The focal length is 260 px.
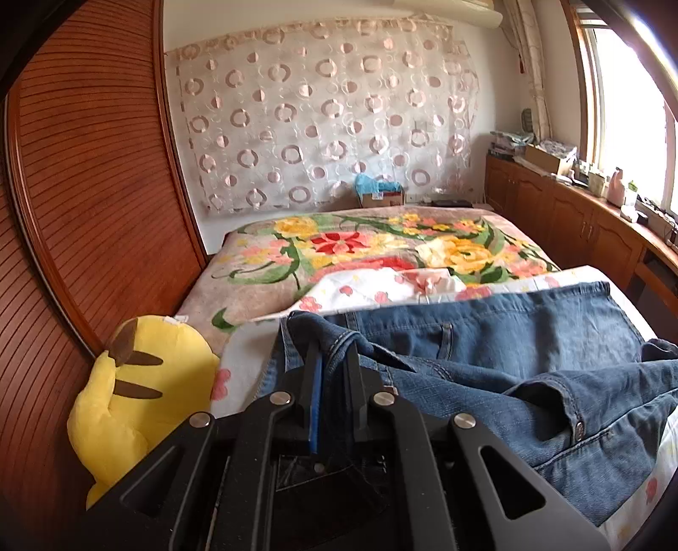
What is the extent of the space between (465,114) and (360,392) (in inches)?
86.01

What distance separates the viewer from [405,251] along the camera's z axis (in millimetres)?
961

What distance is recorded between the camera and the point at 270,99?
1.438 metres

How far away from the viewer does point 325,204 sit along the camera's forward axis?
191.4 centimetres

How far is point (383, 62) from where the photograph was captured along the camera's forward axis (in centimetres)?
131.1

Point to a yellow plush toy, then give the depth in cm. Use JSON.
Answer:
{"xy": [140, 389], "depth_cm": 31.2}

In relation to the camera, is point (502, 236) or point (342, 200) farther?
point (342, 200)

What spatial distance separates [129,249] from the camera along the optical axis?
0.587 meters

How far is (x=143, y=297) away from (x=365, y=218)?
100.4 centimetres

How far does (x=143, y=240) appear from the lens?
2.168 feet

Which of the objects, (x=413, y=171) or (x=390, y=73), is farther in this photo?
(x=413, y=171)

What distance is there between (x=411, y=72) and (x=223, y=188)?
165.2cm

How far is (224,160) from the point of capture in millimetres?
1655

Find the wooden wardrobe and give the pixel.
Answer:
(76, 203)

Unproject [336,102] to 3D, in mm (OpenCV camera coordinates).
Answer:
(22, -1260, 1493)

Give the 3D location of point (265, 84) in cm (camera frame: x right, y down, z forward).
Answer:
(-46.4, -138.1, 136.4)

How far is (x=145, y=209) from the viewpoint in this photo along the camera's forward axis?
0.669 m

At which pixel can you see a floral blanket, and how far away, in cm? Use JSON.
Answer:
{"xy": [381, 246], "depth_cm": 101.9}

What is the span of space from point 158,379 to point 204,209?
6.073 ft
